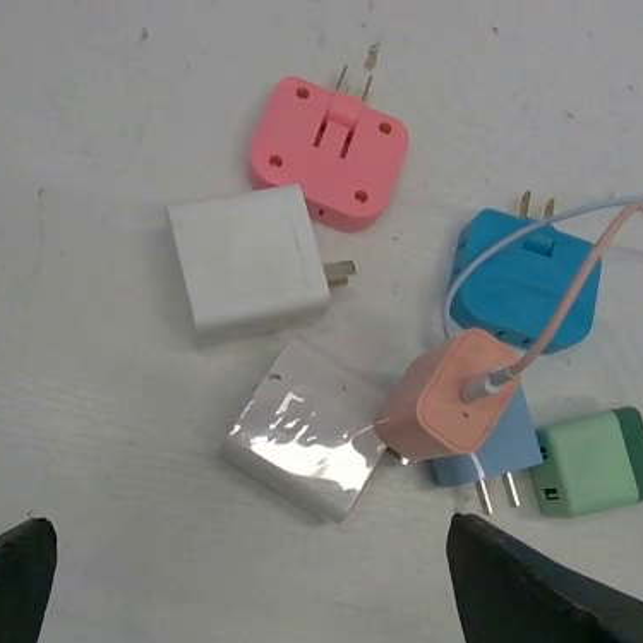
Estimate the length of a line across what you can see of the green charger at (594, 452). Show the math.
Actual size ≈ 3.9 cm
Edges: (586, 417), (608, 509)
Apparent size = √((608 - 586)² + (509 - 417)²) = 95 px
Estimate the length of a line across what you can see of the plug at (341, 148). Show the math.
Actual size ≈ 6.4 cm
Edges: (264, 115), (400, 173)
Apparent size = √((400 - 264)² + (173 - 115)²) = 148 px
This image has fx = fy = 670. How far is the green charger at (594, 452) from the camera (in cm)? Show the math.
Depth = focal length · actual size / apparent size = 670 · 3.9 / 95 = 27.5 cm
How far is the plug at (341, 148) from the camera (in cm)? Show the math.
Depth = focal length · actual size / apparent size = 670 · 6.4 / 148 = 29.0 cm
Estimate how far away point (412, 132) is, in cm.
31.6
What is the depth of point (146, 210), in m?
0.289
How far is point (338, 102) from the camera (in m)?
0.295
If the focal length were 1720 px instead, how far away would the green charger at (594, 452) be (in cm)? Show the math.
Depth = focal length · actual size / apparent size = 1720 · 3.9 / 95 = 70.6 cm
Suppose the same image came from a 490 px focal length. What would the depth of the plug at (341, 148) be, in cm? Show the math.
Depth = focal length · actual size / apparent size = 490 · 6.4 / 148 = 21.2 cm
